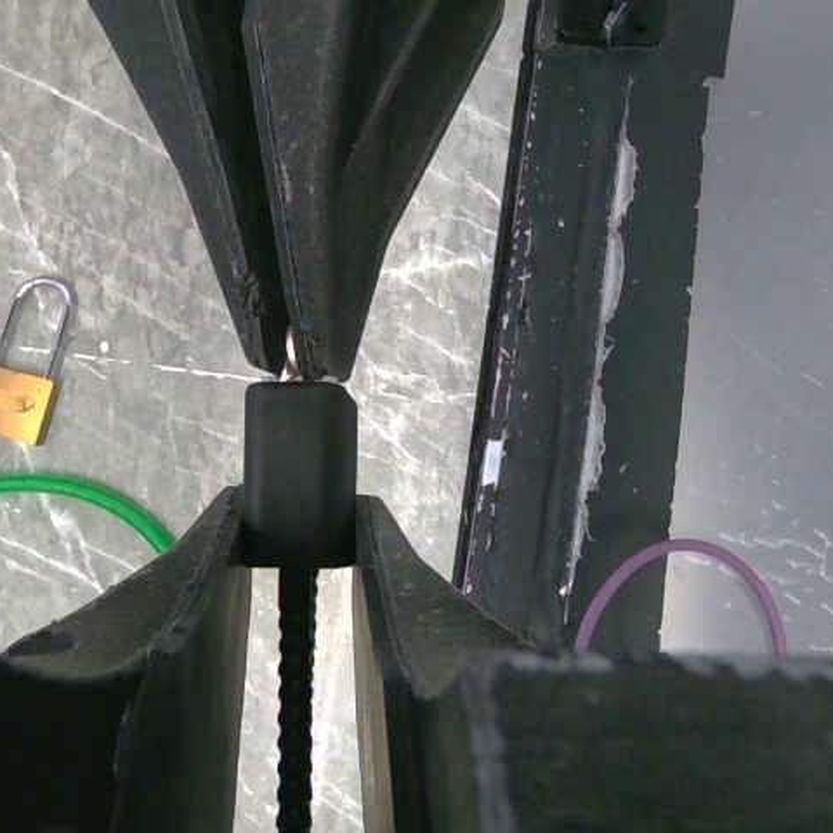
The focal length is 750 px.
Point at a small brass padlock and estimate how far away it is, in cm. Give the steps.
Pixel: (13, 398)
Endpoints: (1, 437), (48, 277)
Apparent size = √((48 − 1)² + (437 − 277)²) = 167 px
Actual size ≈ 11.7 cm
Distance from the camera = focal length × actual size / apparent size = 750 × 11.7 / 167 = 52.5 cm
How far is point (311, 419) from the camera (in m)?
0.122
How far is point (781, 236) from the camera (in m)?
0.478
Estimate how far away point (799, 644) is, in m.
0.446
